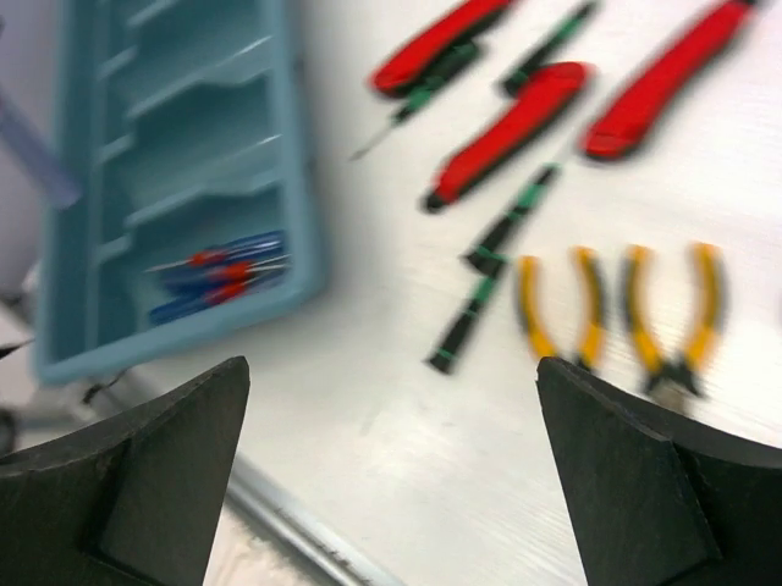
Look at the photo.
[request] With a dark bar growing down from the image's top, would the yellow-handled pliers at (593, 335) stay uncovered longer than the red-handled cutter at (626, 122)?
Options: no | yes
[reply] yes
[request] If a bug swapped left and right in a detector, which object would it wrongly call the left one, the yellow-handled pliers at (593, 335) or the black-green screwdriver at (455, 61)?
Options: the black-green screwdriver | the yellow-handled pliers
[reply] the yellow-handled pliers
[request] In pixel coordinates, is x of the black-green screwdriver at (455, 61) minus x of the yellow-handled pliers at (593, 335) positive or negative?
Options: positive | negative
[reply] negative
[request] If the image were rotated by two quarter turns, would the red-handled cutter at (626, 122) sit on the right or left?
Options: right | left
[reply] left
